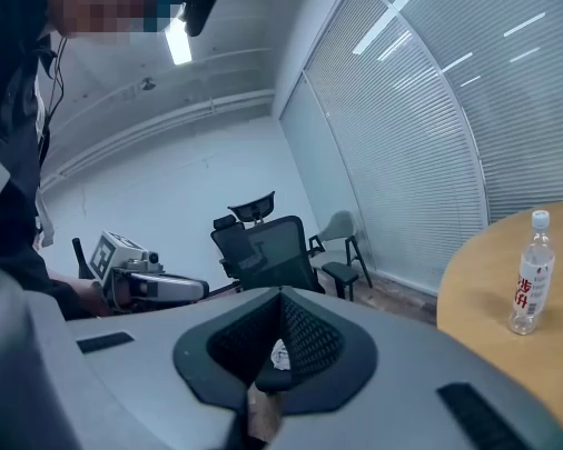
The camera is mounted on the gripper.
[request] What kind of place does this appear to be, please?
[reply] It appears to be an office-like room.
[request] Need depth of the surface at [187, 210] from the camera. Give it in feet.
[reply] 8.2
[request] I'm trying to figure out if the surface at [205, 290] or the surface at [310, 137] is closer to the camera. Which?
[reply] surface at [205, 290]
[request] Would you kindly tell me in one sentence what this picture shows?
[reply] It shows a tilted view of an indoor room with chairs, blinds and a bottle on a table, seen past a grey object in the foreground.
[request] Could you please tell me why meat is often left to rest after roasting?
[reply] Resting helps the meat hold on to its juices when it is cut.
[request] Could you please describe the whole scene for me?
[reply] The view is tilted and shows a room with pale walls, chairs and glass panels with closed blinds. A clear bottle with a white cap and red lettering stands on a wooden-coloured table at the right. A grey surface with a dark-rimmed opening fills the foreground, and part of a person in dark clothing is at the left.
[request] Estimate depth: the surface at [137, 167]. Give it in feet.
[reply] 7.5
[request] Say the depth of the chair seen at [262, 248]. Give it in feet.
[reply] 3.5
